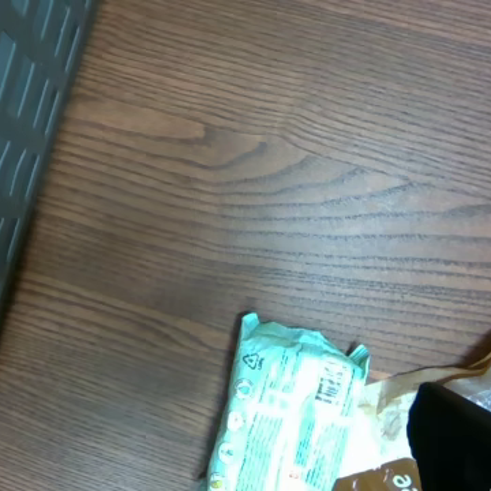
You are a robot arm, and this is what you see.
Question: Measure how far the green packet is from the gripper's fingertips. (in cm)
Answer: 18.0 cm

